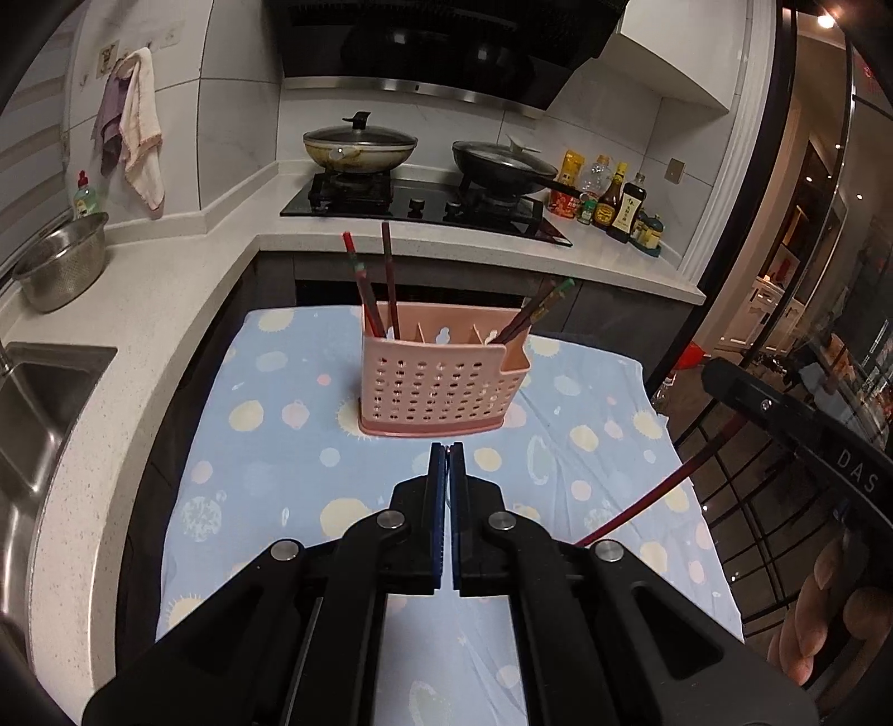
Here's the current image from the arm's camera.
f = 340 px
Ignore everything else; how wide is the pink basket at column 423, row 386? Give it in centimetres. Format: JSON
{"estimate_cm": 17.4}

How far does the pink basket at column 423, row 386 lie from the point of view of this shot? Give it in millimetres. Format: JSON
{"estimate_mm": 349}

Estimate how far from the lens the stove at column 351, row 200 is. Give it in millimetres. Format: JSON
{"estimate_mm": 809}

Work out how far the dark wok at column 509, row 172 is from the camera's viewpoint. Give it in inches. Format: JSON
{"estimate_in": 31.3}

